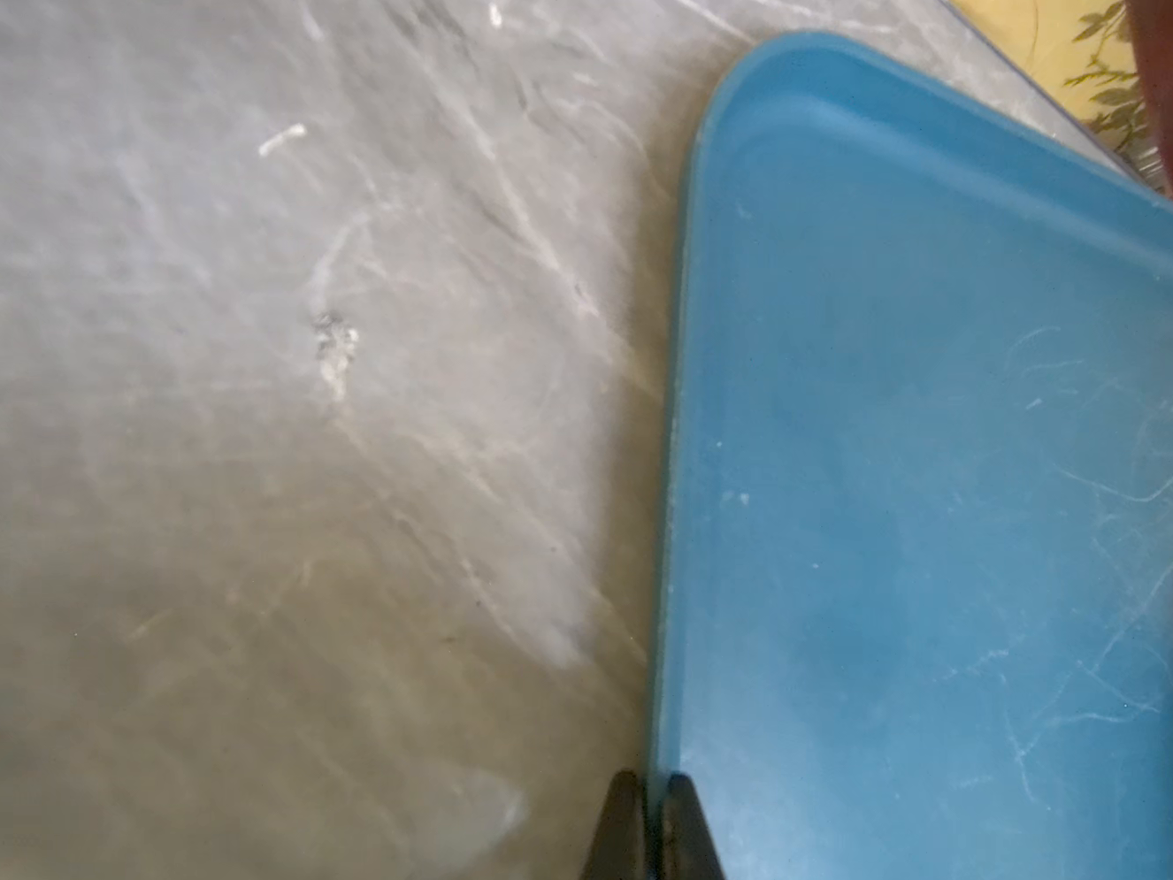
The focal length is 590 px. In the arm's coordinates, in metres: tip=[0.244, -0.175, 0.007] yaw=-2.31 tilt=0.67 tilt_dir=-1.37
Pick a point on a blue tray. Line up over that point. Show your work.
Blue tray: at (1057, 455)
Where the gripper would land: (635, 798)
Offset right in the image ≈ 0.113 m
Offset up in the image ≈ 0.056 m
Image right, in the arm's axes = (cos(yaw), sin(yaw)) = (cos(-2.31), sin(-2.31)) = (-0.674, -0.739)
Image up, in the arm's axes = (-sin(yaw), cos(yaw)) = (0.739, -0.674)
Move = offset right × image right + offset up × image up = 0.113 × (-0.674, -0.739) + 0.056 × (0.739, -0.674) = (-0.035, -0.121) m
Goal = tip + move = (0.244, -0.175) + (-0.035, -0.121) = (0.209, -0.296) m
Distance to move = √((-0.035)² + (-0.121)²) = 0.126 m
Lined up to begin with (within 0.02 m)? 0.126 ≥ 0.02, so no
